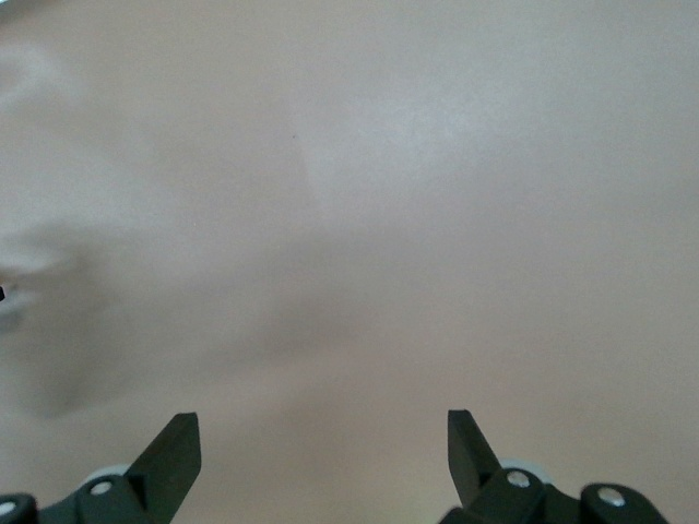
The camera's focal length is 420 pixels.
[INFO] d(point [32, 367], point [627, 324]) (cm): 91.3
[INFO] spatial distance point [496, 157] to point [317, 188] (cm): 25.2
[INFO] sensor-to-point [672, 406] distance (cm): 65.1
[INFO] point [32, 367] camera depth (cm): 65.2
[INFO] point [431, 418] camera depth (cm): 66.0
[INFO] est. distance point [672, 406] to point [506, 255] (cm): 36.4
[INFO] range to point [506, 255] (cm): 60.9
[INFO] distance from camera to point [317, 188] (cm): 59.5
